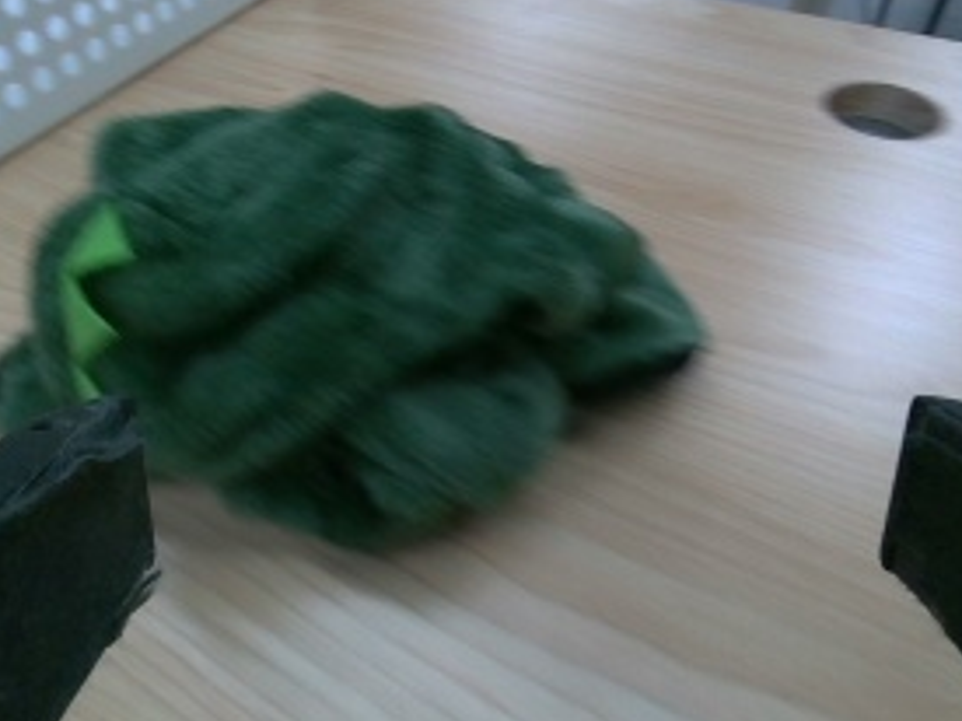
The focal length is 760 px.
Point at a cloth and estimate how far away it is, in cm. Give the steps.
Position in the image: (362, 309)
Endpoints: (290, 523), (425, 106)
Size in the image = √((425 - 290)² + (523 - 106)²) = 438 px
Actual size ≈ 10.4 cm
Depth = focal length · actual size / size in the image = 760 · 10.4 / 438 = 18.0 cm
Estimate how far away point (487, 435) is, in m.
0.178
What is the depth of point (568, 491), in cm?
20.1
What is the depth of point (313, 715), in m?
0.164
